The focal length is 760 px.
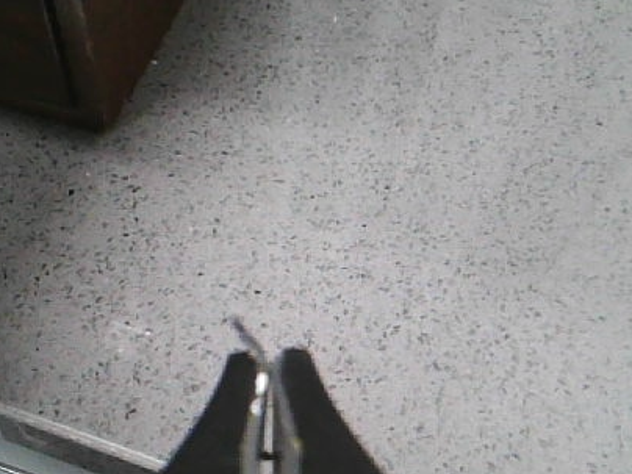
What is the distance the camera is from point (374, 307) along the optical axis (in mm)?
303

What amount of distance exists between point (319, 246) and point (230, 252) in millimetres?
37

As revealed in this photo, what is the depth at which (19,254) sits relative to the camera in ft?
0.99

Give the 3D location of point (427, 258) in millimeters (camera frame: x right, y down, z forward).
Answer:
(46, 9, 317)

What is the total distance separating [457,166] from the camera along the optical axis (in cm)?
34.3

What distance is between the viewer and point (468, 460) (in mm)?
275

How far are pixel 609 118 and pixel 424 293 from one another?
0.445ft

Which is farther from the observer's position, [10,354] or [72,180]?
[72,180]

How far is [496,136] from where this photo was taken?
35.5 cm

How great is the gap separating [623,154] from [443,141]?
8.1 centimetres

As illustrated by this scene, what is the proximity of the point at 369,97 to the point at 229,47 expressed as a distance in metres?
0.07

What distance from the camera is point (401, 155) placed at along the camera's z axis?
344 millimetres

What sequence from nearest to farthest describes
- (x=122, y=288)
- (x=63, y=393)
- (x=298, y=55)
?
(x=63, y=393)
(x=122, y=288)
(x=298, y=55)

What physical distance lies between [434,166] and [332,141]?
1.83 inches

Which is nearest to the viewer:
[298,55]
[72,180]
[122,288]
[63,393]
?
[63,393]

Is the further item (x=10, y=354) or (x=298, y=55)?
(x=298, y=55)

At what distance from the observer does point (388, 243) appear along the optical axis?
0.32m

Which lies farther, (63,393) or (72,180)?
(72,180)

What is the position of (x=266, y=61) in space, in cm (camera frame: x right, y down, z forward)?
(-2.4, -8.5, 36.8)

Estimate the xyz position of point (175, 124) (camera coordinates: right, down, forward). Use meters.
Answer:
(-0.063, -0.051, 0.342)

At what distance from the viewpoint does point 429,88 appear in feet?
1.21

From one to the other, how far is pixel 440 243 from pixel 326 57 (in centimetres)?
11.4

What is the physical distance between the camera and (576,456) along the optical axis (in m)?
0.28
